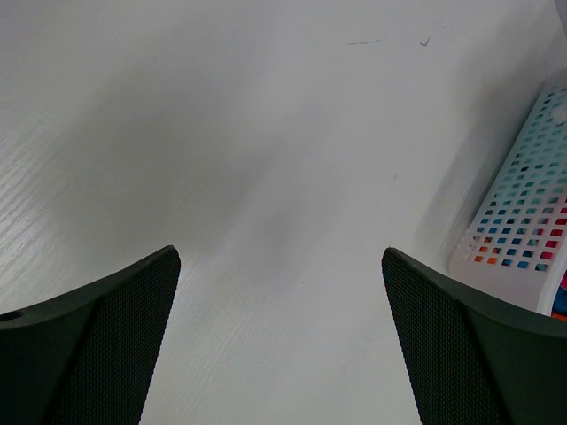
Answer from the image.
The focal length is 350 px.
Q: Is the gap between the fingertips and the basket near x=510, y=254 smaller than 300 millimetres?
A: yes
